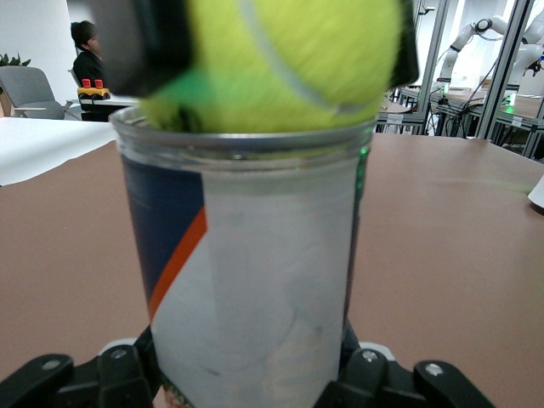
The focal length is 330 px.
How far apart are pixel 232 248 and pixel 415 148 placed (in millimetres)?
1024

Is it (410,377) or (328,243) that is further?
(410,377)

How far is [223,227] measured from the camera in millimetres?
78

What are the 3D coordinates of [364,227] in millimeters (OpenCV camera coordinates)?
(136, 30, 502)

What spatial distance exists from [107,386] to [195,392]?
0.03m

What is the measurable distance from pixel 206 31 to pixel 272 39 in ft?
0.04

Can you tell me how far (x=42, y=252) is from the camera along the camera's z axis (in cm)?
39.9

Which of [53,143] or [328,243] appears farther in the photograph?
[53,143]

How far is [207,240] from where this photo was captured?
3.16 inches

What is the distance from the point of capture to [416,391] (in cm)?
10.2

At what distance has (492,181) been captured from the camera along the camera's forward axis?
72.6 centimetres

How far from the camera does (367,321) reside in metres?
0.32

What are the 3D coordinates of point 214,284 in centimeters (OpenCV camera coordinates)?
(-1.5, 2.0, 8.4)

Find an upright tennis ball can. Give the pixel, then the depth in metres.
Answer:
(255,280), 0.084 metres

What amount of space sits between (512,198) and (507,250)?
246 millimetres

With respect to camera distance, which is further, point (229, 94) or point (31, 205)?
point (31, 205)

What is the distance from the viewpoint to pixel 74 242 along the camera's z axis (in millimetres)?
423

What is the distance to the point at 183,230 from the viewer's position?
3.18 inches
